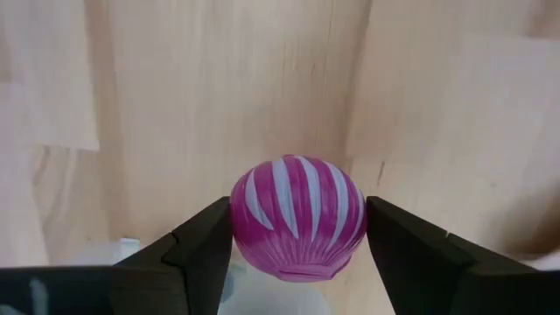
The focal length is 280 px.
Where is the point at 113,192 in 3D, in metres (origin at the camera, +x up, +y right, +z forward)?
(-0.019, -0.097, 0.168)

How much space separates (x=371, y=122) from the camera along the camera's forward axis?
14.4 cm

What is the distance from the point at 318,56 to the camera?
13.7 cm

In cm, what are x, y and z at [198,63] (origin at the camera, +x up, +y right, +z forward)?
(4.8, -3.9, 14.2)

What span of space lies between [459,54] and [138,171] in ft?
0.58

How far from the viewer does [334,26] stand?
132 millimetres

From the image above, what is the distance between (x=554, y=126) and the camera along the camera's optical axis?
0.450 feet

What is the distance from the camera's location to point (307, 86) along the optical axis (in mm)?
141

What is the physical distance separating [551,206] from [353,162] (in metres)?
0.11

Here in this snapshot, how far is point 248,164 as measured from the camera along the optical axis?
0.514 ft

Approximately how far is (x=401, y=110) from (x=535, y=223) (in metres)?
0.10

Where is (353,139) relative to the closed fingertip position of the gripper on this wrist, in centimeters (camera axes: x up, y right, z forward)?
(2.9, 2.9, 3.8)

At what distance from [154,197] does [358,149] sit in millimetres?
119

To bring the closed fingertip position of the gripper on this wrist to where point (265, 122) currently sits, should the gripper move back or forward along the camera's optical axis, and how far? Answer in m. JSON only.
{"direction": "forward", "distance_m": 0.039}

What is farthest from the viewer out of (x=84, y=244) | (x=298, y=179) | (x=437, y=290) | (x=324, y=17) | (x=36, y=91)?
(x=84, y=244)

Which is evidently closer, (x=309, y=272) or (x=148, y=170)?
(x=309, y=272)

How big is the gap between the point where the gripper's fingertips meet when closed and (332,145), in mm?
51

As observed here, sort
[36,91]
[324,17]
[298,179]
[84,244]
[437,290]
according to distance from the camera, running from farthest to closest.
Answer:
1. [84,244]
2. [36,91]
3. [324,17]
4. [298,179]
5. [437,290]

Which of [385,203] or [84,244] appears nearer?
[385,203]

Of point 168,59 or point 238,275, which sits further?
point 238,275

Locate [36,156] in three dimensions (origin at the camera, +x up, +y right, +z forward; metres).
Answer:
(0.002, -0.140, 0.165)

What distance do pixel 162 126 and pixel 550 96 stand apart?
0.19m

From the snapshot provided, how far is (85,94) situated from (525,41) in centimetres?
21.6

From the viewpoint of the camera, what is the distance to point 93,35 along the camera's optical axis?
0.14 meters

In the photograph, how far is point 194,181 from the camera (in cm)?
16.2

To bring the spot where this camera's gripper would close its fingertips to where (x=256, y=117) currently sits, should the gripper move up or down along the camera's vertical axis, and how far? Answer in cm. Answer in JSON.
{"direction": "up", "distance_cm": 4.0}

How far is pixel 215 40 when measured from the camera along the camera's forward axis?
13.8 cm
